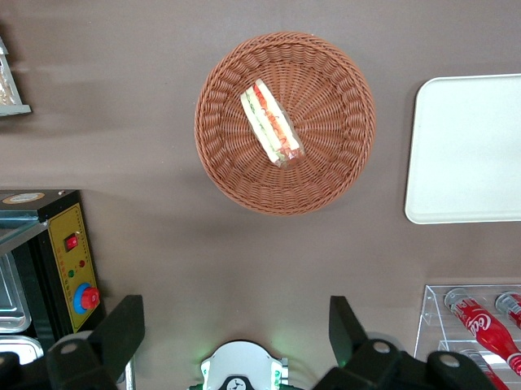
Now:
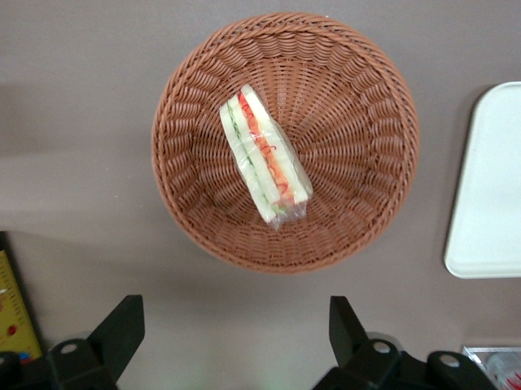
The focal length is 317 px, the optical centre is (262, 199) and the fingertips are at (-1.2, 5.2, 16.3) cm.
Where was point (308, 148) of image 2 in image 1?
[301, 124]
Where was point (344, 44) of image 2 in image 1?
[322, 51]
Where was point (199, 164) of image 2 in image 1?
[225, 136]
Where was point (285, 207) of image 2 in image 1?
[284, 153]
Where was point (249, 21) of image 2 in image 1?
[261, 37]
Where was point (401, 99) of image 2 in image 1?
[362, 87]
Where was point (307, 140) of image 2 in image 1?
[300, 118]
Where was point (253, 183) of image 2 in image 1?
[264, 139]
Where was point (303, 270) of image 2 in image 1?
[298, 212]
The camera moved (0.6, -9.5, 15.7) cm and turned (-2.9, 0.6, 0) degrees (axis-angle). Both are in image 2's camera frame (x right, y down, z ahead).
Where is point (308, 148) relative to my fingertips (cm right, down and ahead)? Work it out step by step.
Match in image 1: (301, 124)
Lens distortion: small
Without the rotation = (301, 124) rotated by (2.9, -0.6, 0) degrees = (298, 107)
Disparity in y = 107 - 148 = -41 px
Pixels from centre = 107 - 199 = -92 px
Depth = (focal length × move down - pixels from centre × move ahead) / disparity = (317 × (-9.5) - (-92) × 15.7) / (-41) = (-3011.5 - (-1444.4)) / (-41) = -1567.1 / (-41) = 38.2 cm
Right of the camera = (x - centre x) × depth / focal length = (308 - 262) × 38.2 / 317 = 5.5 cm
Down from the camera = (y - centre y) × depth / focal length = (148 - 199) × 38.2 / 317 = -6.1 cm
Offset = (right, down, depth) - fingertips = (5.5, -6.1, 38.2) - (-1.2, 5.2, 16.3) = (6.7, -11.3, 21.9) cm
Would the fingertips close on that exact spot? no
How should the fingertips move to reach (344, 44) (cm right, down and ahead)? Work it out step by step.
Match in image 1: (322, 51)
Lens distortion: small
Without the rotation = (322, 51) rotated by (2.9, -0.6, 0) degrees = (320, 31)
Disparity in x = 320 - 344 = -24 px
Pixels from centre = 320 - 262 = 58 px
Depth = (focal length × move right - pixels from centre × move ahead) / disparity = (317 × 0.6 - 58 × 15.7) / (-24) = (190.2 - 910.6) / (-24) = -720.4 / (-24) = 30.0 cm
Right of the camera = (x - centre x) × depth / focal length = (344 - 262) × 30.0 / 317 = 7.8 cm
Down from the camera = (y - centre y) × depth / focal length = (44 - 199) × 30.0 / 317 = -14.7 cm
Offset = (right, down, depth) - fingertips = (7.8, -14.7, 30.0) - (-1.2, 5.2, 16.3) = (9.0, -19.9, 13.7) cm
Would the fingertips close on that exact spot? no
